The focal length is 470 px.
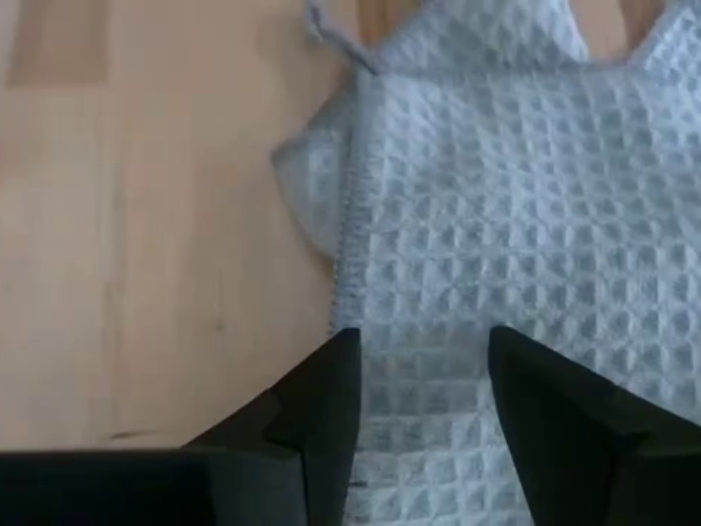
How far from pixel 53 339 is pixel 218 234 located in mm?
58

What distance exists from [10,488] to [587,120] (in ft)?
0.50

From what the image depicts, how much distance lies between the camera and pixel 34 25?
17.3 centimetres

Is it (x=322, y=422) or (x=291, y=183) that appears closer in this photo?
(x=322, y=422)

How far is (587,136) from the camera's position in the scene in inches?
5.37

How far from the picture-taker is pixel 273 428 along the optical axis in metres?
0.06

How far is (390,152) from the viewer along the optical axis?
0.14 meters

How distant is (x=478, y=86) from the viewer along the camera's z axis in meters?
0.15

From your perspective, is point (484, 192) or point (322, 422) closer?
point (322, 422)

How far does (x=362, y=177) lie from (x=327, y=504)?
0.09 meters

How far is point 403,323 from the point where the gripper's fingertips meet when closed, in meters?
0.01

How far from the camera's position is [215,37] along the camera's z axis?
0.17m

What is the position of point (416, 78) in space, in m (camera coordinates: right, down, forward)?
(0.022, -0.060, 0.151)

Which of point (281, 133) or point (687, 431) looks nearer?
point (687, 431)

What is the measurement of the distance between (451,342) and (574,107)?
3.33 inches

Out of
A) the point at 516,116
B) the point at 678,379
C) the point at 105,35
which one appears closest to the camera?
the point at 678,379

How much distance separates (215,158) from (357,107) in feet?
0.17

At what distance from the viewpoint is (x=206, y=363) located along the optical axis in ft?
0.48

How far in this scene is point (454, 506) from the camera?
110mm

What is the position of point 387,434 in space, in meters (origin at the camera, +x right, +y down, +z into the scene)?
(0.009, 0.041, 0.111)

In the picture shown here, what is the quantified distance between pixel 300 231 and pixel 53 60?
0.349 feet

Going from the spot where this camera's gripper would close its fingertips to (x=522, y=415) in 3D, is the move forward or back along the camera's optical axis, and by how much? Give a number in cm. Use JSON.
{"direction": "back", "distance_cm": 2.4}

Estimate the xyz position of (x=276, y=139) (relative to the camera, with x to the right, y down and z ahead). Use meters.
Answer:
(-0.025, -0.042, 0.164)

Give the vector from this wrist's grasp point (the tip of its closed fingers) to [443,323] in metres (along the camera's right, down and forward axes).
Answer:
(0.005, -0.004, 0.009)

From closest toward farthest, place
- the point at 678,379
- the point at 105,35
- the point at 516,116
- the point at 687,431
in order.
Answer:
the point at 687,431
the point at 678,379
the point at 516,116
the point at 105,35

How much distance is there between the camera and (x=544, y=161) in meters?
0.13

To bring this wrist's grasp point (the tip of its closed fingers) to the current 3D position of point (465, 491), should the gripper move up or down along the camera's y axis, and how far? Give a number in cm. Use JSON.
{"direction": "down", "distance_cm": 3.6}
